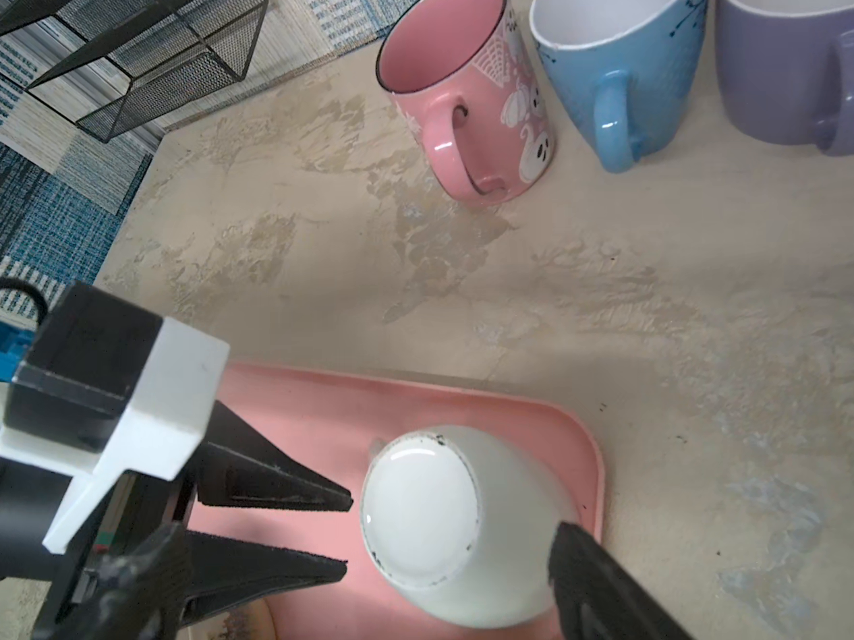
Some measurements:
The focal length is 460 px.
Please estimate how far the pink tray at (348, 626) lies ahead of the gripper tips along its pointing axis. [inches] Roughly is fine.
Something like 4 in.
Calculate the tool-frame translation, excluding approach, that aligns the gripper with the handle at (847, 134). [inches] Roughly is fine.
It's 8 in right and 2 in up in the gripper's frame.
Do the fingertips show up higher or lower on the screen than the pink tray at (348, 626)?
In the photo, the fingertips appear higher than the pink tray at (348, 626).
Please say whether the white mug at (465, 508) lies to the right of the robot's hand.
Yes.
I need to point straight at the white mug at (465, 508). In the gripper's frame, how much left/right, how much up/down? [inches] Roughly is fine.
Shift 1 in right and 2 in down.
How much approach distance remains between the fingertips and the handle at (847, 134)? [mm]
About 137 mm along the axis.
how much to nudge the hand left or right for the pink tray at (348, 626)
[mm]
It's 11 mm left.
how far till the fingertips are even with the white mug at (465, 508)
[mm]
53 mm from the fingertips.
